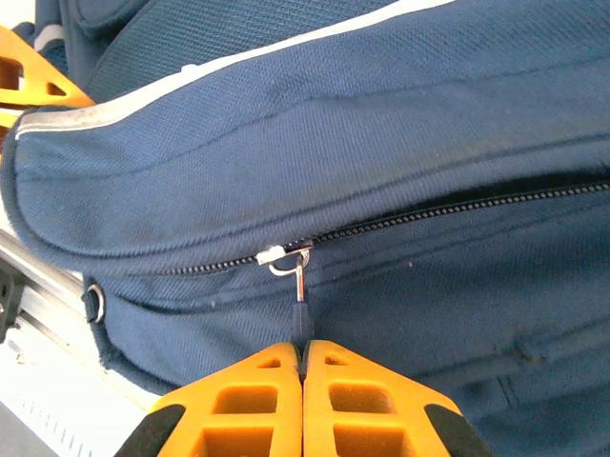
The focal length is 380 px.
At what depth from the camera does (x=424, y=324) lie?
11.7cm

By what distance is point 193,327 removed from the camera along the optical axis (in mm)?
116

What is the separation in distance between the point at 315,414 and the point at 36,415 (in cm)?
37.7

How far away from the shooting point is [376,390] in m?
0.07

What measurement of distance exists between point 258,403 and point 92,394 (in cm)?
29.4

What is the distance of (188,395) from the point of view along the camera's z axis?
6.6 cm

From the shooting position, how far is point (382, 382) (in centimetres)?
7.1

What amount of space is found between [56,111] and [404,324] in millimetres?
138

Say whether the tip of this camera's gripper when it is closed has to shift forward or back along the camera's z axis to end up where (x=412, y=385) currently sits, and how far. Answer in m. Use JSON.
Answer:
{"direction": "back", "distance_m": 0.024}

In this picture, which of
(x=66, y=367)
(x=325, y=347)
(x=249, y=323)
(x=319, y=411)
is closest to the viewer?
(x=319, y=411)

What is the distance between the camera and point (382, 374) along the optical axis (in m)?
0.07

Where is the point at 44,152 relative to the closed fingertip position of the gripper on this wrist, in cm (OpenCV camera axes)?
(-8.4, -5.8, 2.6)

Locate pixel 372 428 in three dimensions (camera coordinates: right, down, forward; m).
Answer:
(0.011, 0.032, 0.058)

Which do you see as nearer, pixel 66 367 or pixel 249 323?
pixel 249 323

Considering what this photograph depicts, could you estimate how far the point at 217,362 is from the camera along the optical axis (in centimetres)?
11.5

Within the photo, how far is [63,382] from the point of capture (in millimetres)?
312

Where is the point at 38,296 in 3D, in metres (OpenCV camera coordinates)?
(-0.232, 0.062, 0.327)

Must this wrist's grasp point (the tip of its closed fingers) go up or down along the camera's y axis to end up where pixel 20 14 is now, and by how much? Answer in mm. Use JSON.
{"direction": "up", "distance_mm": 222}

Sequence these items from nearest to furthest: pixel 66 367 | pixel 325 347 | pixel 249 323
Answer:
1. pixel 325 347
2. pixel 249 323
3. pixel 66 367

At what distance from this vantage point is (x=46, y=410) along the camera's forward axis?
0.32 m

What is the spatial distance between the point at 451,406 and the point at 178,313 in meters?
0.08

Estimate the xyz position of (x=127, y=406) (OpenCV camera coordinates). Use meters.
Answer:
(-0.133, 0.137, 0.283)

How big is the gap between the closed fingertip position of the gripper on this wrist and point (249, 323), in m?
0.02

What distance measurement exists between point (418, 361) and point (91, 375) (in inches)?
11.16

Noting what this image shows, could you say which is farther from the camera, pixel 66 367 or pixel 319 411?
pixel 66 367

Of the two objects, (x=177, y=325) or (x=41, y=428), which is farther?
(x=41, y=428)

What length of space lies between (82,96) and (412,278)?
0.14 meters
